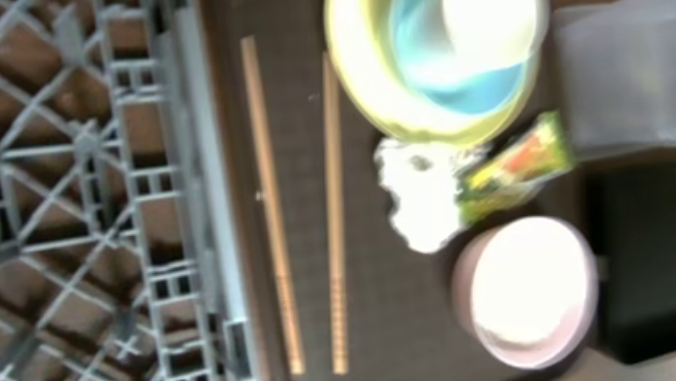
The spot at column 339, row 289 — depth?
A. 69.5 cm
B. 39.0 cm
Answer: B
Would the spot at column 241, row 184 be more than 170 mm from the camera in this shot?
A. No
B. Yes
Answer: B
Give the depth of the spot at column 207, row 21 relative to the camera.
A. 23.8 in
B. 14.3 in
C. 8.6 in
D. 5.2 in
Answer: B
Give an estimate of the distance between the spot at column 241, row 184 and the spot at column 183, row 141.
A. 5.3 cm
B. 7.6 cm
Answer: B
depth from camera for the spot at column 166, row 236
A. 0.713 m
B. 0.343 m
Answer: B
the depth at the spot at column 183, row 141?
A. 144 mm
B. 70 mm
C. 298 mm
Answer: C
